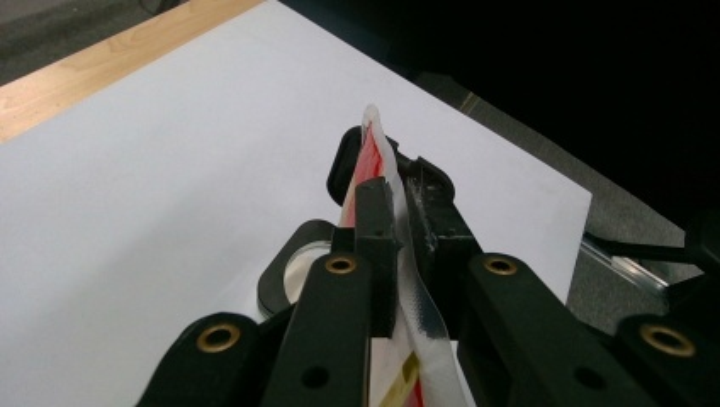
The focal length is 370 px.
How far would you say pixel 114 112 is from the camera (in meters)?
0.354

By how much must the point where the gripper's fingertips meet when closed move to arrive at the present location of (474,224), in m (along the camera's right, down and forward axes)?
(0.111, 0.020, 0.279)

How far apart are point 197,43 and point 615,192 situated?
65.88 inches

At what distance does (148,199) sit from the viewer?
319 millimetres

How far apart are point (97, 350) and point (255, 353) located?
0.874ft

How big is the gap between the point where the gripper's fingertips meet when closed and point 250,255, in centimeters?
23.4

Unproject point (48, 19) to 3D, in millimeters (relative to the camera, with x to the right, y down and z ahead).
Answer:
(-1050, -621, 1234)

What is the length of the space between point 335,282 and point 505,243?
35.6 centimetres

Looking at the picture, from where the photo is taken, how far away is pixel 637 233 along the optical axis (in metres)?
1.432

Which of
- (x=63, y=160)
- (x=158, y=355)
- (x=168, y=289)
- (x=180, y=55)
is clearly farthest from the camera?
(x=180, y=55)

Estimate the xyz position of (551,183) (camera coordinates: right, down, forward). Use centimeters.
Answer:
(23.4, -2.4, 45.0)

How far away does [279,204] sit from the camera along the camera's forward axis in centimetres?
34.8

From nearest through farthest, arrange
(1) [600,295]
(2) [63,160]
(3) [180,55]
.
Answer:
1. (2) [63,160]
2. (3) [180,55]
3. (1) [600,295]

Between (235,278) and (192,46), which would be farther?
(192,46)

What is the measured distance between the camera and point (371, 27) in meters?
1.038

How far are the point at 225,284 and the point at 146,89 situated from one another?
227 mm

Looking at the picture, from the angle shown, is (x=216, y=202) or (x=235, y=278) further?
(x=216, y=202)

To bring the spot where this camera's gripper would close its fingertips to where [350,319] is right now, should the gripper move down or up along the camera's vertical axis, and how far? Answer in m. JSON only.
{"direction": "down", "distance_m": 0.017}

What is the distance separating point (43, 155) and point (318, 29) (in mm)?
338

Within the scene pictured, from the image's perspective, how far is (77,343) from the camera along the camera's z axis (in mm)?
253

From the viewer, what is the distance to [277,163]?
0.371 metres

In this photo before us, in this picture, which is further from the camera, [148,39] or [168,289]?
[148,39]

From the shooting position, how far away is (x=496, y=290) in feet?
0.223

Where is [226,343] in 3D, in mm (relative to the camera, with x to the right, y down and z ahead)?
(-22, 23, 60)

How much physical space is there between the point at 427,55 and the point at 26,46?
1259 millimetres

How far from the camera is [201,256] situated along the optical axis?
305 mm

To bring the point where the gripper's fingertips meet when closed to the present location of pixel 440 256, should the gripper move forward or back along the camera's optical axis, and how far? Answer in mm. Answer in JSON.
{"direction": "back", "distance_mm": 29}
